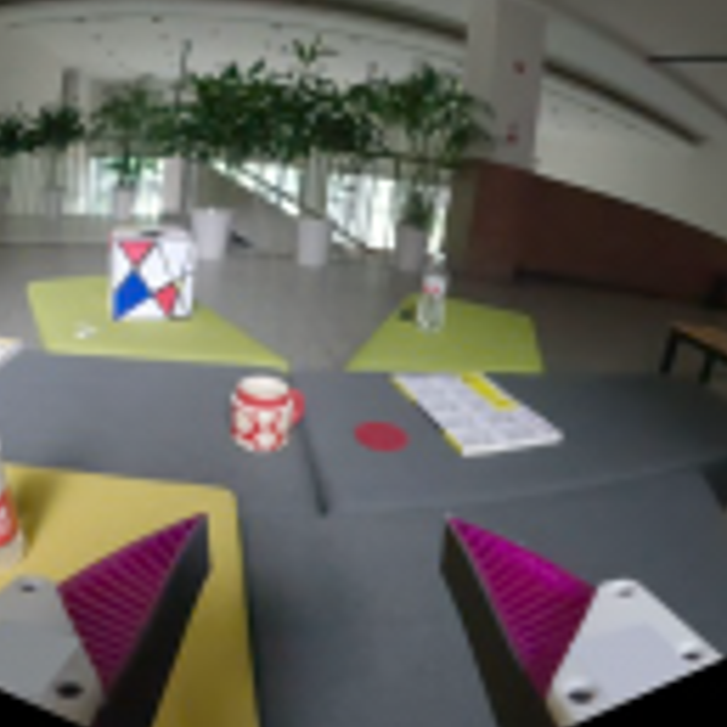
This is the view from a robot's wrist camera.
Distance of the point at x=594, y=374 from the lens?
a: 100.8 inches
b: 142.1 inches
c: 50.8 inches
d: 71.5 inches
c

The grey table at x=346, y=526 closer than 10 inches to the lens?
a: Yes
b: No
b

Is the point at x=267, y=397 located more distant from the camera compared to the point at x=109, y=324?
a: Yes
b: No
b

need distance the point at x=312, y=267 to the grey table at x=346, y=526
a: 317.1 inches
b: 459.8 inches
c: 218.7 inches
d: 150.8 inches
d

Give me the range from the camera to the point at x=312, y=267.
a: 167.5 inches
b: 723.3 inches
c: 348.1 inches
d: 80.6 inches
a

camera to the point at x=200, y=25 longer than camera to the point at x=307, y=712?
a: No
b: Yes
b

